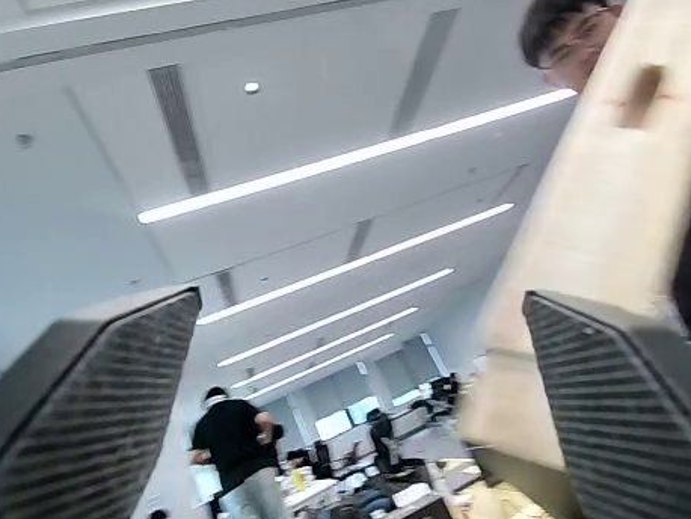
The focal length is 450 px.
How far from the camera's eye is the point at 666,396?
2.14 inches

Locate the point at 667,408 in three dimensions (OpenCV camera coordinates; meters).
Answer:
(0.040, 0.018, 0.054)

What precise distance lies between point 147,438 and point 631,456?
0.07 meters

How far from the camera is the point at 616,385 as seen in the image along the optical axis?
63 mm

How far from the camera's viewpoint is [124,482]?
0.226 ft

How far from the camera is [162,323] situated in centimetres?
8.2

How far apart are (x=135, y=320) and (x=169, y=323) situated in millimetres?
11

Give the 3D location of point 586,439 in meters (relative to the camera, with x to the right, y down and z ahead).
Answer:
(0.039, 0.029, 0.071)

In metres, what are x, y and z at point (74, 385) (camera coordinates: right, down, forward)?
(-0.035, 0.016, 0.060)

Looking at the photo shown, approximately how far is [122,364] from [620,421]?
0.07m

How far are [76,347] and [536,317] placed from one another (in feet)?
0.26

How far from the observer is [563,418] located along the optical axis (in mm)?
79

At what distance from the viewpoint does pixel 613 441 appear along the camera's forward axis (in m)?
0.06

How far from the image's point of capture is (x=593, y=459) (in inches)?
2.70

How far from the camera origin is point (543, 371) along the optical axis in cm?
8.7

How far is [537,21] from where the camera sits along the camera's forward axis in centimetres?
88.8
